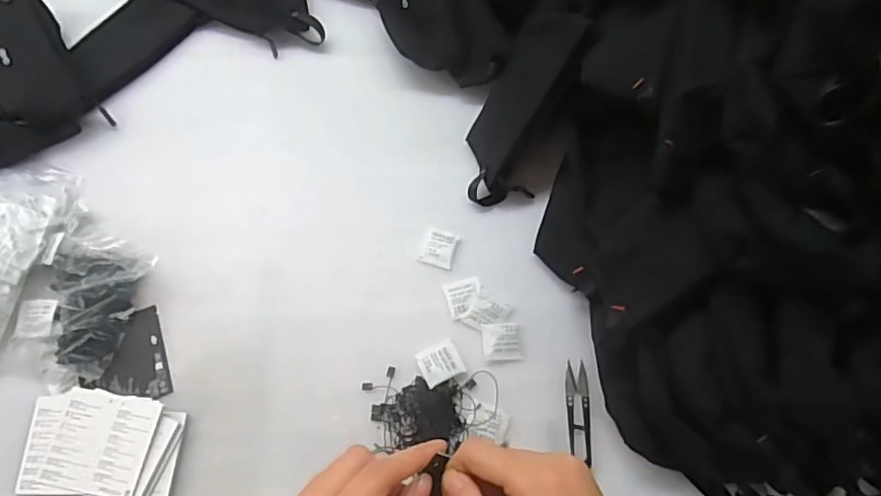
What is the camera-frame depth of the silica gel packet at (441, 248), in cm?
62.6
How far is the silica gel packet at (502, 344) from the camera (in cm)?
58.2
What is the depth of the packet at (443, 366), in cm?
57.6
